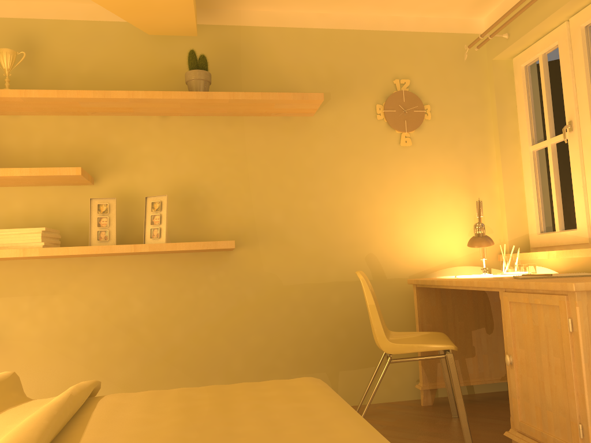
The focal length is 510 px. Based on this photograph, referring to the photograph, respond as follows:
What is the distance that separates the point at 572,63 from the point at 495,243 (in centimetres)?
113

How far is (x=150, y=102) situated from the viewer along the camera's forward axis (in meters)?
2.73

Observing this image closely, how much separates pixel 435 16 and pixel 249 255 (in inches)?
77.3

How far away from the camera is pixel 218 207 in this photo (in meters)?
2.97

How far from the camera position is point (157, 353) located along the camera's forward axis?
2.83 meters

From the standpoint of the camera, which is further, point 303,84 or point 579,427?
point 303,84

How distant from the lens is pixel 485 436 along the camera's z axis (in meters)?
2.35

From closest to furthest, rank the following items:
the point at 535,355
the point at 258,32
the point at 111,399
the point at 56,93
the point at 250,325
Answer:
the point at 111,399 < the point at 535,355 < the point at 56,93 < the point at 250,325 < the point at 258,32

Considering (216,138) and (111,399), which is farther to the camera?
(216,138)

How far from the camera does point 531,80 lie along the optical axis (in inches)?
125

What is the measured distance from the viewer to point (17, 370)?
2706 millimetres

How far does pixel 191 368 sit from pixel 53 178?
1255 mm

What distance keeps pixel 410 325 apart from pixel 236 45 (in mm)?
1991

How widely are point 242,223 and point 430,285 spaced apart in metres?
1.12

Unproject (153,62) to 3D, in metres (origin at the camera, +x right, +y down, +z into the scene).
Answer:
(-0.83, -0.93, 3.00)

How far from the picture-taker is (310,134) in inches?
123

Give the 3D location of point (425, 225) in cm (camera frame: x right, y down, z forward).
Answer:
(81, 2, 318)

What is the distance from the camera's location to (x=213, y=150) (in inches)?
118

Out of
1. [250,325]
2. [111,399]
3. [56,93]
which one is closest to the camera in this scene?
[111,399]

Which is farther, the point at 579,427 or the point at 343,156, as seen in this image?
the point at 343,156

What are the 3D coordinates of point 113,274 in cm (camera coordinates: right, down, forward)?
(-101, 29, 284)

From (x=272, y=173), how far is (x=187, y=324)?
100 centimetres

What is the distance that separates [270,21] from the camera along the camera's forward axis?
3144 mm
